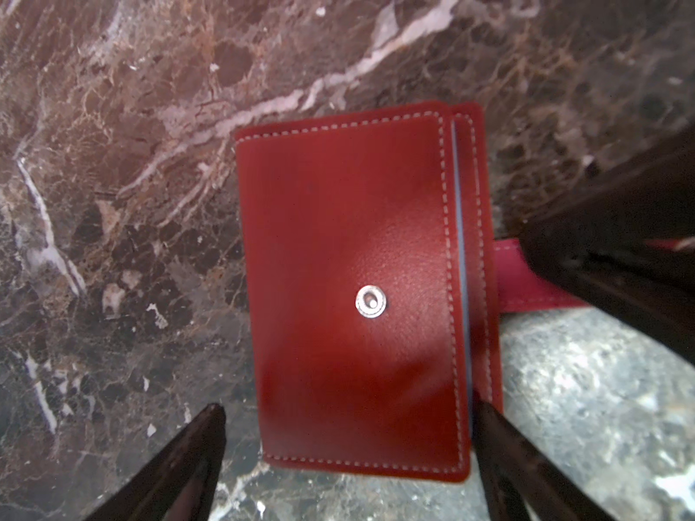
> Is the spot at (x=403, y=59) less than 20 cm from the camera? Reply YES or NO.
YES
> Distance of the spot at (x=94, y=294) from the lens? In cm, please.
In this image, the depth of the spot at (x=94, y=294) is roughly 13.8 cm.
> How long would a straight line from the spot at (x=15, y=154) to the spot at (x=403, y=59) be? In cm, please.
The actual distance between the spot at (x=15, y=154) and the spot at (x=403, y=59) is close to 19.1 cm.
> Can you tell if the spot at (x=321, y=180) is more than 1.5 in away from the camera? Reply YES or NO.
YES
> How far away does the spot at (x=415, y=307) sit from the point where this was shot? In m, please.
Measured from the camera, the spot at (x=415, y=307) is 0.084 m away.
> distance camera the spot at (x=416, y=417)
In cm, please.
The range from the camera to the spot at (x=416, y=417) is 8.7 cm.
